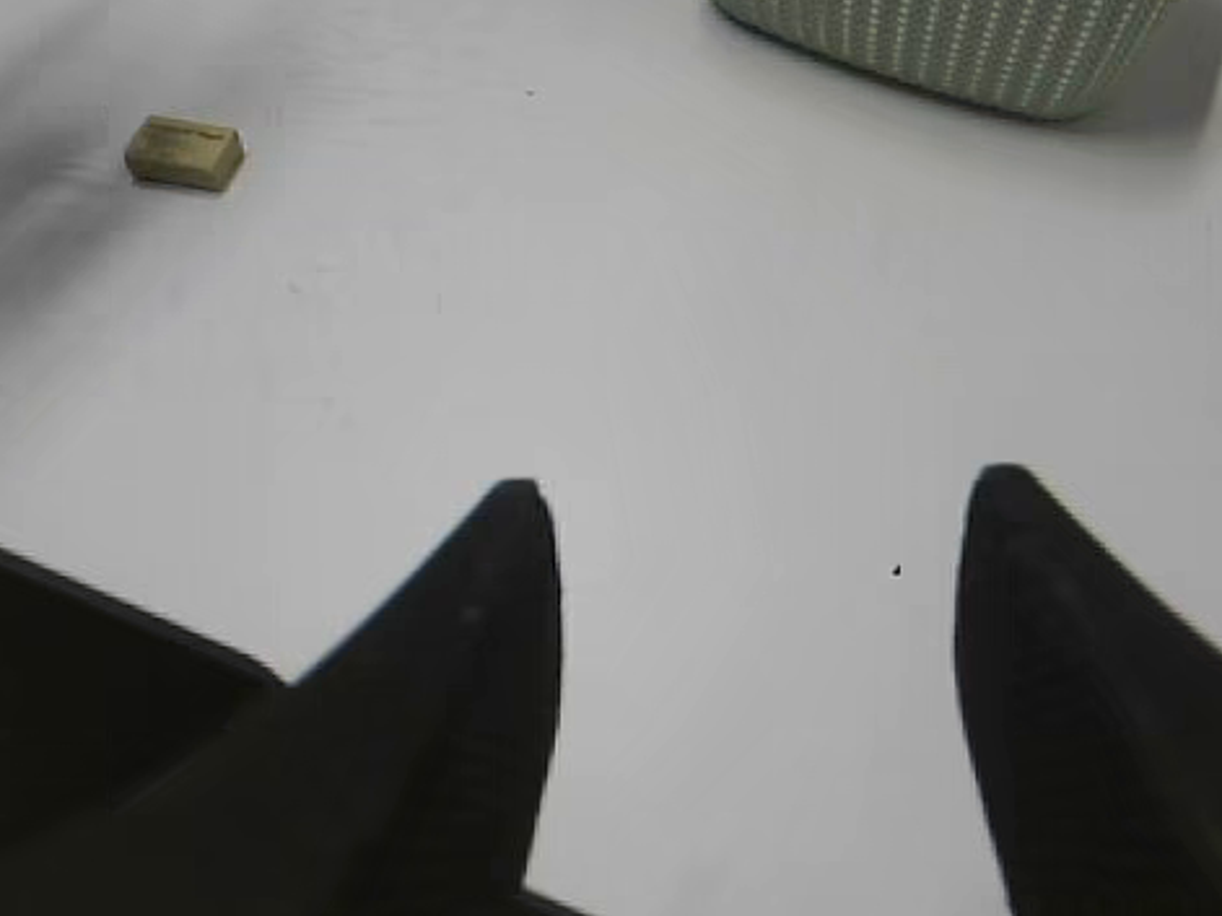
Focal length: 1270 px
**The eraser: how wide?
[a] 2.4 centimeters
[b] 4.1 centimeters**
a

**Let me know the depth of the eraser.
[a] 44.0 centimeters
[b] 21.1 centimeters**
a

